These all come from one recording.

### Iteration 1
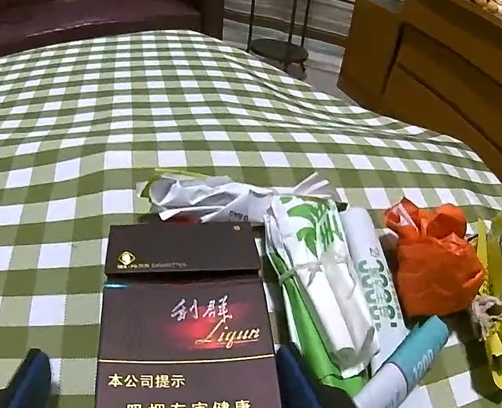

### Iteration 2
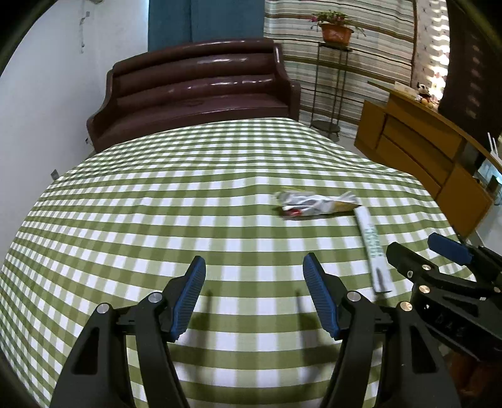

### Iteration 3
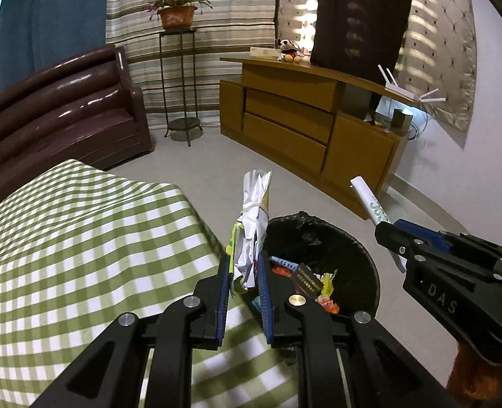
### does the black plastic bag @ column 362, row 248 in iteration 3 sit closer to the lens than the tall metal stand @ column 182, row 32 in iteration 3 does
Yes

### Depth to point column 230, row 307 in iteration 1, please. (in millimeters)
The depth is 121 millimetres.

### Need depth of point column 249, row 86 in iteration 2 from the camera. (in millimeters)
I'd estimate 1530 millimetres.

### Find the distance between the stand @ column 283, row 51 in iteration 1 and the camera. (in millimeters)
The camera is 1704 millimetres from the stand @ column 283, row 51 in iteration 1.

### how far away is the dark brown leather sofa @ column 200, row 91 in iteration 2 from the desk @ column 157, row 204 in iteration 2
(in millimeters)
Close to 1713 millimetres.

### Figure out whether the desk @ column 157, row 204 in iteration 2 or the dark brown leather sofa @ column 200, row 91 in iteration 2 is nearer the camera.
Going with the desk.

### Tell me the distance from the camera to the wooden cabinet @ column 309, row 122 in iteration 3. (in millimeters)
Estimated at 1050 millimetres.

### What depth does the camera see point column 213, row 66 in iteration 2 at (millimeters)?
About 1445 millimetres from the camera.

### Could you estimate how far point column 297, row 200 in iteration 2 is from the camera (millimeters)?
It's roughly 185 millimetres from the lens.

